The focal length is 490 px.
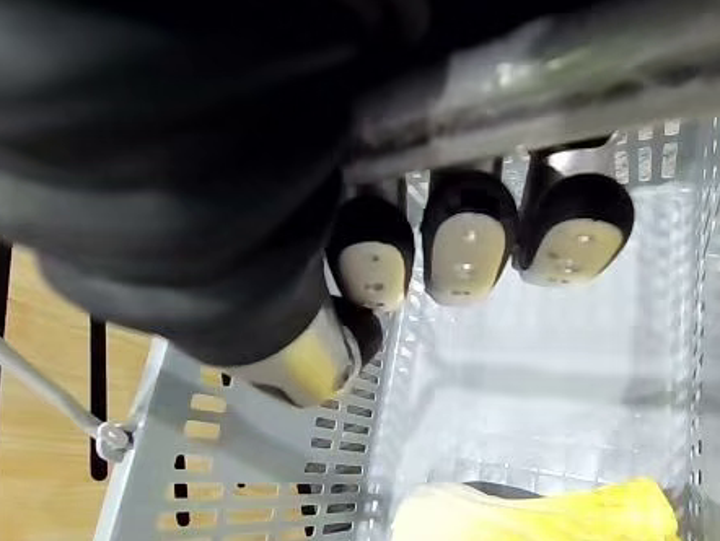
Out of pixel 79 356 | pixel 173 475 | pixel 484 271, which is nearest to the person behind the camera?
pixel 484 271

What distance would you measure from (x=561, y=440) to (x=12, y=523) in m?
0.424

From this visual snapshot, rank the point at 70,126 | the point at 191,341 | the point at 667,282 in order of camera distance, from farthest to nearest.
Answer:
the point at 667,282
the point at 191,341
the point at 70,126

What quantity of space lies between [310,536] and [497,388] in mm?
157

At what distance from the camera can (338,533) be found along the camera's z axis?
0.320m

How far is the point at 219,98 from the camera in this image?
0.159 ft

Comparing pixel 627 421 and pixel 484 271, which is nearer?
pixel 484 271

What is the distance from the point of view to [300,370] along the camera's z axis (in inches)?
3.52

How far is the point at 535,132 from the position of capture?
2.57 inches

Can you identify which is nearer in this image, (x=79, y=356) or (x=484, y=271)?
(x=484, y=271)

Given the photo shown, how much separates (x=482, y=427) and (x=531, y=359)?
5.7cm

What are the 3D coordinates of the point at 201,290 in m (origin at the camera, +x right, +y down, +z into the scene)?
(-0.020, 0.003, 0.061)

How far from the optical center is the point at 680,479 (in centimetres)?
26.6

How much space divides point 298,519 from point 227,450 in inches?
3.22

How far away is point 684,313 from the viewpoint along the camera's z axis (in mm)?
298

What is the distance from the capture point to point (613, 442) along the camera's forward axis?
0.281 metres

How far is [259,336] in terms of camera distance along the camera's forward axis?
74 millimetres

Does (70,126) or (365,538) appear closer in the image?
(70,126)

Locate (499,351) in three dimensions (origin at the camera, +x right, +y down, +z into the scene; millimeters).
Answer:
(98, 57, 340)

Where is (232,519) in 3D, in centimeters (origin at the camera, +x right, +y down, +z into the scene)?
(-6.9, 13.4, 25.5)

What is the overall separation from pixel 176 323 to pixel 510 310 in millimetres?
311

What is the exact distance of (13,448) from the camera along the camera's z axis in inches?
16.31

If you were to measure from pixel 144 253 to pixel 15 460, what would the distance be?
0.476m
